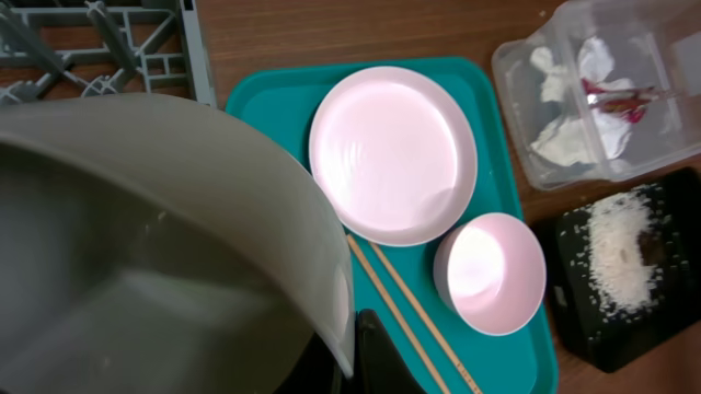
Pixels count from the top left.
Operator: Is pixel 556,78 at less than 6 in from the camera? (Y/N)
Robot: N
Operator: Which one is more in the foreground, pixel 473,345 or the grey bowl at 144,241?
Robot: the grey bowl at 144,241
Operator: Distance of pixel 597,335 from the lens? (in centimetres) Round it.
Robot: 44 cm
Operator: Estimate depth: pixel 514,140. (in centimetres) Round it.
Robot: 44 cm
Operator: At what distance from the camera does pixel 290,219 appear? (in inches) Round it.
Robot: 3 in
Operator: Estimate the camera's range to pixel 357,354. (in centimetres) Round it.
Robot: 7 cm
